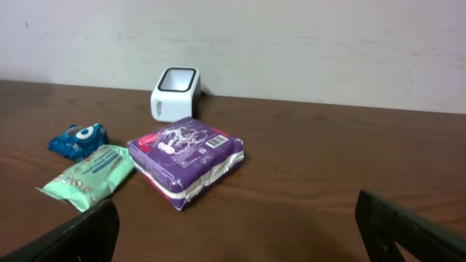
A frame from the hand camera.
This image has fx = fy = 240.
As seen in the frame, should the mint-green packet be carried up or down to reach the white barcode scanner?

up

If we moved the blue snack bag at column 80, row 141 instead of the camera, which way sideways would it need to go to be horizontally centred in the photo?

right

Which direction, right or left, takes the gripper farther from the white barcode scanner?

right

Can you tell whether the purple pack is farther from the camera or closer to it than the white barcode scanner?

closer

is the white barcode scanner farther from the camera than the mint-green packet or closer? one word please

farther

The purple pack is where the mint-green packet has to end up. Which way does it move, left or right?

right

